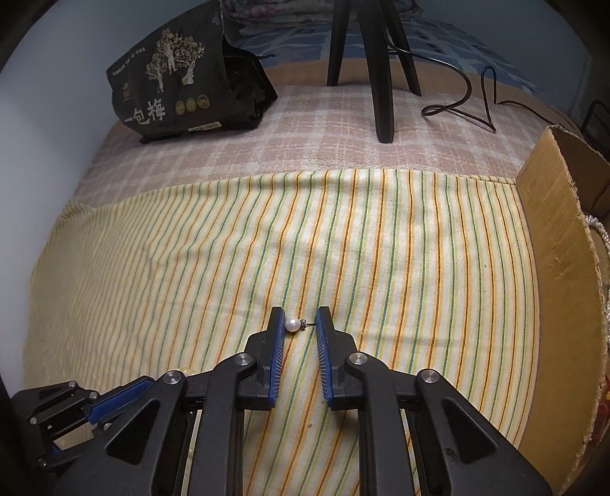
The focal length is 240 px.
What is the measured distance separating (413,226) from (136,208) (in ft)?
0.808

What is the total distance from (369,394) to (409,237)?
0.093 m

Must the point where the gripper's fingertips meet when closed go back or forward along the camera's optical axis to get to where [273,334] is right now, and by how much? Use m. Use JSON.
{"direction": "back", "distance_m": 0.034}

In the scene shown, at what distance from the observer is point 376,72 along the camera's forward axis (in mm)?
142

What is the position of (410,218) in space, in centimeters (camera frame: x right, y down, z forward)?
(6.6, -2.1, 12.9)

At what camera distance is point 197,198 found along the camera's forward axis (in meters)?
0.178

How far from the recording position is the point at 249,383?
0.069 meters

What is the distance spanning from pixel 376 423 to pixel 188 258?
0.490 feet

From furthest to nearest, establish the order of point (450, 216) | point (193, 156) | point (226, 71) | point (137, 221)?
point (193, 156), point (137, 221), point (226, 71), point (450, 216)

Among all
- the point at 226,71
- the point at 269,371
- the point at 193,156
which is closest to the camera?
the point at 269,371

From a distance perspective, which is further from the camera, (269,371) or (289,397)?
(289,397)

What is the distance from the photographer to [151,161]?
232mm

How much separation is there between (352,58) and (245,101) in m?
0.214

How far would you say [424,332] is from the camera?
0.334 ft

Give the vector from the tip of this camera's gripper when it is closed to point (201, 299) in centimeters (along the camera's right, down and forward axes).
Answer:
(-6.3, -0.8, 0.8)

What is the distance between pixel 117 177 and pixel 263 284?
292 millimetres

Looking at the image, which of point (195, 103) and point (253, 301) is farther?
point (195, 103)

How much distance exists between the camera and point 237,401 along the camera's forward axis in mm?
61

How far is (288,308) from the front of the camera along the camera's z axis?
0.124 metres

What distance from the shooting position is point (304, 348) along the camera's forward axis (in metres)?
0.113

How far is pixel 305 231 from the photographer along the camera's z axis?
0.140 m

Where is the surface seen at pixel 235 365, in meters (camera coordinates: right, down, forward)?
(-0.023, 0.039, 0.074)

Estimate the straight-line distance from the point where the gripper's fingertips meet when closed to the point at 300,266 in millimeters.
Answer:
29

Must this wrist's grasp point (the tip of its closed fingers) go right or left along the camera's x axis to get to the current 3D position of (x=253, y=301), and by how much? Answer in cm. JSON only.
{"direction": "left", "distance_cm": 2.8}

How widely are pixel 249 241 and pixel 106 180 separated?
0.309m

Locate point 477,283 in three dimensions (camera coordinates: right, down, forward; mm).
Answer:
(100, 17, 104)
